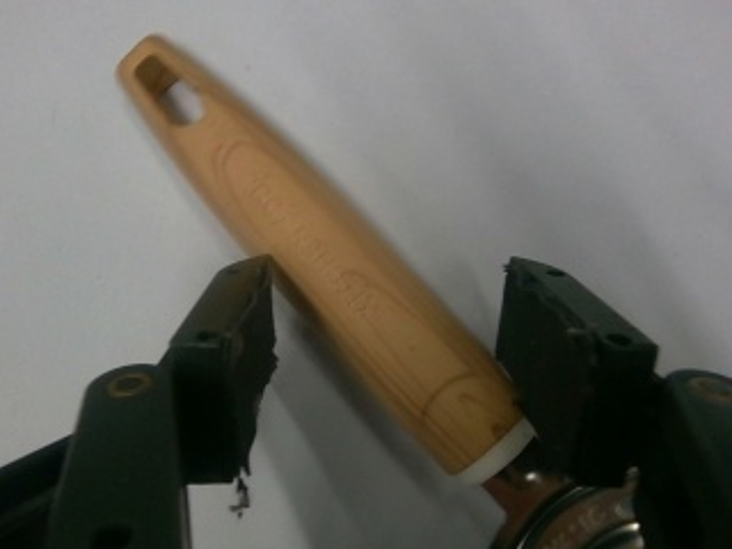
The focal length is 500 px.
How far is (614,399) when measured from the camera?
6.8cm

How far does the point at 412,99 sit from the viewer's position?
0.411 ft

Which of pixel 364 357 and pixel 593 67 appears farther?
pixel 593 67

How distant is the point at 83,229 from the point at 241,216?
1.73 inches

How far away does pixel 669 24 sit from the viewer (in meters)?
0.129

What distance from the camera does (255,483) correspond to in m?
0.109

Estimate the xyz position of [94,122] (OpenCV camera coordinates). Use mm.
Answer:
(-70, -39, 124)

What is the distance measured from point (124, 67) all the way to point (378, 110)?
0.062m

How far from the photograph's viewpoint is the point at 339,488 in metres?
0.109

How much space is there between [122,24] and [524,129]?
10.9cm

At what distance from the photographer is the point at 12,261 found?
0.384 feet

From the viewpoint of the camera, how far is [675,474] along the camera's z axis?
2.40 inches

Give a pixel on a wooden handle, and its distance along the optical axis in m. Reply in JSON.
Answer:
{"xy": [323, 264], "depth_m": 0.104}

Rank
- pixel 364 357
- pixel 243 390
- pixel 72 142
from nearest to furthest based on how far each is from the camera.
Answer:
pixel 243 390, pixel 364 357, pixel 72 142

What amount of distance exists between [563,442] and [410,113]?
0.277 feet

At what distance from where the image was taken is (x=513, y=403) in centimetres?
8.7

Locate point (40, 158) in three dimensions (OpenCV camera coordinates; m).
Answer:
(-0.084, -0.030, 0.122)

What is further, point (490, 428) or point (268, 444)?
point (268, 444)
